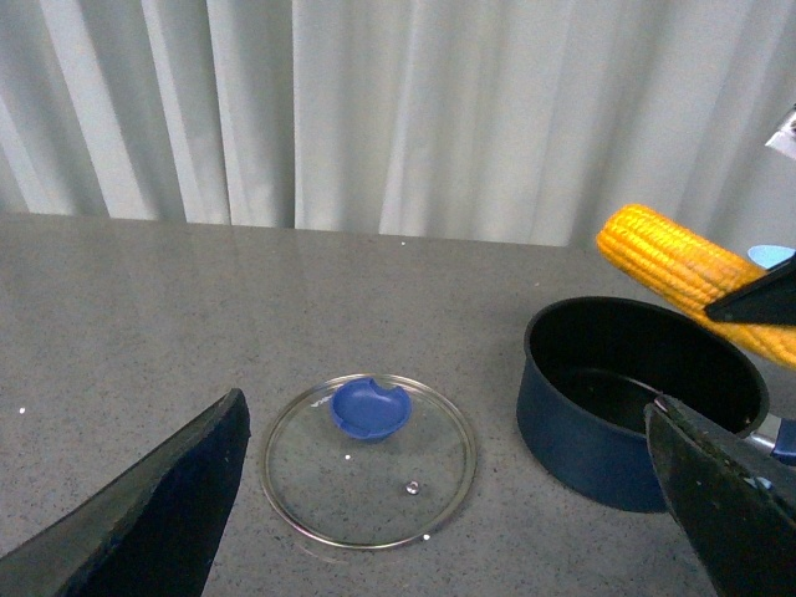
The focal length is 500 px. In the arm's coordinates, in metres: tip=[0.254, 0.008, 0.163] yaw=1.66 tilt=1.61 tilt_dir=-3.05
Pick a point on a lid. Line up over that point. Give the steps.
Lid: at (370, 459)
Spot straight below the gripper: below the image
Offset right in the image ≈ -0.023 m
Offset up in the image ≈ 0.210 m
Image right, in the arm's axes = (cos(yaw), sin(yaw)) = (cos(1.66), sin(1.66)) = (-0.089, 0.996)
Image up, in the arm's axes = (-sin(yaw), cos(yaw)) = (-0.996, -0.089)
Move = offset right * image right + offset up * image up = -0.023 * (-0.089, 0.996) + 0.210 * (-0.996, -0.089) = (-0.207, -0.042) m
New position = tip + move = (0.254, 0.008) + (-0.207, -0.042) = (0.047, -0.034) m
Distance to move = sqrt((-0.207)^2 + (-0.042)^2) = 0.211 m
Lined up already (within 0.02 m)? 0.211 >= 0.02, so no
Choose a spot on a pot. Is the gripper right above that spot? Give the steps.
Pot: at (634, 398)
Spot straight below the gripper: below the image
Offset right in the image ≈ 0.215 m
Offset up in the image ≈ 0.282 m
Image right, in the arm's axes = (cos(yaw), sin(yaw)) = (cos(1.66), sin(1.66)) = (-0.089, 0.996)
Image up, in the arm's axes = (-sin(yaw), cos(yaw)) = (-0.996, -0.089)
Move = offset right * image right + offset up * image up = 0.215 * (-0.089, 0.996) + 0.282 * (-0.996, -0.089) = (-0.300, 0.189) m
New position = tip + move = (0.254, 0.008) + (-0.300, 0.189) = (-0.046, 0.197) m
Distance to move = sqrt((-0.300)^2 + 0.189^2) = 0.355 m
Lined up (within 0.02 m)? 0.355 >= 0.02, so no
